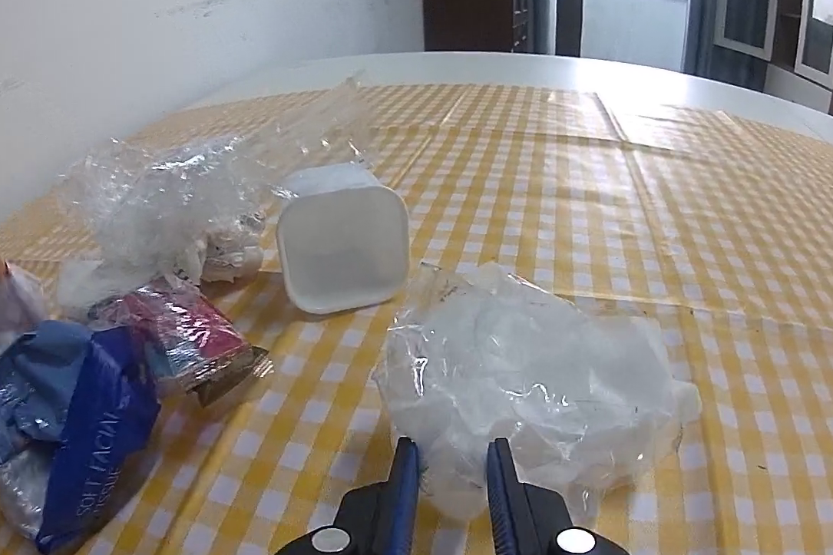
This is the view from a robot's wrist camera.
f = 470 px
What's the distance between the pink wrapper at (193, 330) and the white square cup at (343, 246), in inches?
3.3 in.

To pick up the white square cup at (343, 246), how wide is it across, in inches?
2.5 in.

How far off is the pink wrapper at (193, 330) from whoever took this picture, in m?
0.151 m.

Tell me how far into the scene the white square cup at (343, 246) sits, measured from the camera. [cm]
21.2 cm.

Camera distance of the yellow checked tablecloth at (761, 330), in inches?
8.4 in.

